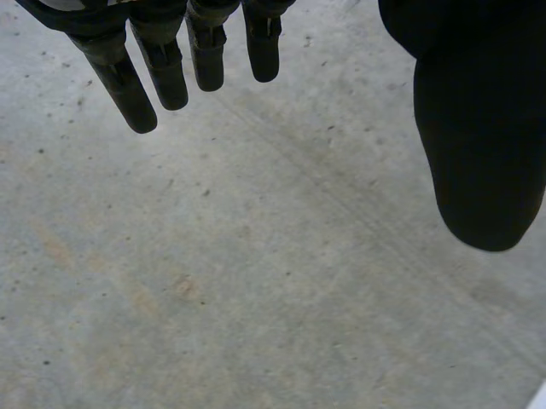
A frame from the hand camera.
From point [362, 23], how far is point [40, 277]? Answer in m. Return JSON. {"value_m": 0.66}
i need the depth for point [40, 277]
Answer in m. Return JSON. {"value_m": 0.48}
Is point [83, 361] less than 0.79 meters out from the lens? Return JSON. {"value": true}
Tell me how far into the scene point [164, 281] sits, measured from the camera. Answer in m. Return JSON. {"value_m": 0.47}
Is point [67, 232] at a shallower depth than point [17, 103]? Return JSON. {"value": true}
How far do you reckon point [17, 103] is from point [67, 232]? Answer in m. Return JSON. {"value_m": 0.27}
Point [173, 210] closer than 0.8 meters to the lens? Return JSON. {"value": true}
